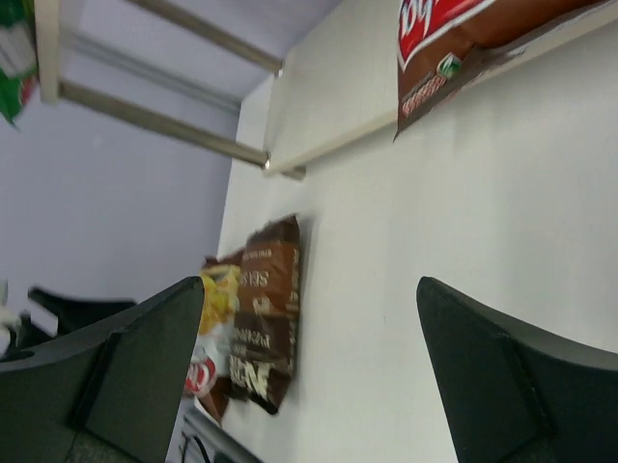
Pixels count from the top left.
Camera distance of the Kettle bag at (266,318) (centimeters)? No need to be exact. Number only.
50

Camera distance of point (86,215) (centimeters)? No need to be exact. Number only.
75

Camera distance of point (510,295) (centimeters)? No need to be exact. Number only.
29

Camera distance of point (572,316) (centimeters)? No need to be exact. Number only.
26

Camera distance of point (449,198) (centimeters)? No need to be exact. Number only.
36

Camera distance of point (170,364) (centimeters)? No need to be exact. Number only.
12

